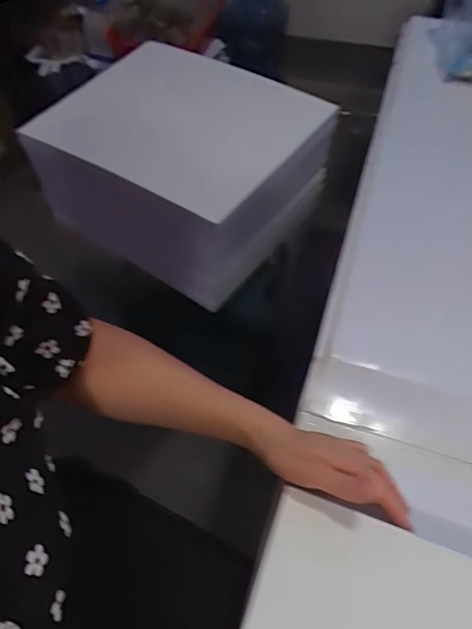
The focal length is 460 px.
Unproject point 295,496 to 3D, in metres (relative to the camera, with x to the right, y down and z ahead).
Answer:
(0.054, 0.166, 0.418)

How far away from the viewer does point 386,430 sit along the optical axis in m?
0.488

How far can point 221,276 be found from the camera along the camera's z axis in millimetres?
747

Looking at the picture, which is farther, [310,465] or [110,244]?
[110,244]

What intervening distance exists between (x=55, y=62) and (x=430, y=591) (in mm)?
1759

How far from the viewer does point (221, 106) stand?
2.902ft

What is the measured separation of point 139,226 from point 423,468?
545 mm

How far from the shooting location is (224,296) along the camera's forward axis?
793 mm

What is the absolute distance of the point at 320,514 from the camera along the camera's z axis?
1.348 feet

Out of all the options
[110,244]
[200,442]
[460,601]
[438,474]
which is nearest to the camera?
[460,601]

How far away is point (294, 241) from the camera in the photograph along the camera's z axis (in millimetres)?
1355

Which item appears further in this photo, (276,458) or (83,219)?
(83,219)

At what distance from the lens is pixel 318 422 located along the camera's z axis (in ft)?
1.655

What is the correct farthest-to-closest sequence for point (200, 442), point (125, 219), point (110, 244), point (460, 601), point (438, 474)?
1. point (110, 244)
2. point (125, 219)
3. point (200, 442)
4. point (438, 474)
5. point (460, 601)

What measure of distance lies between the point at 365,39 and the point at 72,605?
247.6cm

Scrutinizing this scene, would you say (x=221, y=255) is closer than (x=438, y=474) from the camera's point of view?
No

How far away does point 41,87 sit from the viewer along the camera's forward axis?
1.574 meters

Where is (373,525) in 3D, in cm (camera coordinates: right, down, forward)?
(12.2, 18.6, 40.6)

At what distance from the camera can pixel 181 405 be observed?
446 millimetres

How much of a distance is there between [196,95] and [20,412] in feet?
2.628

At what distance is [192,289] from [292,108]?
0.353 metres

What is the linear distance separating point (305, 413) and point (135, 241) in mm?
453

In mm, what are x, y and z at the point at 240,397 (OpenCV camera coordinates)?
(5, 83, 458)
